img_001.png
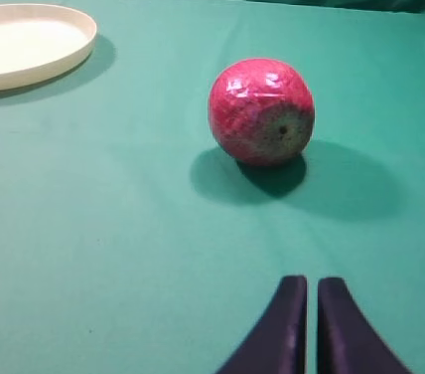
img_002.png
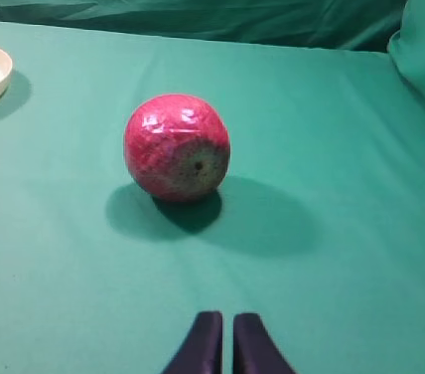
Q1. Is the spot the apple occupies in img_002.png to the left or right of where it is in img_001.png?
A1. left

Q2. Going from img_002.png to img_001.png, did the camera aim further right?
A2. no

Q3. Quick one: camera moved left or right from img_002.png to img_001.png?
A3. left

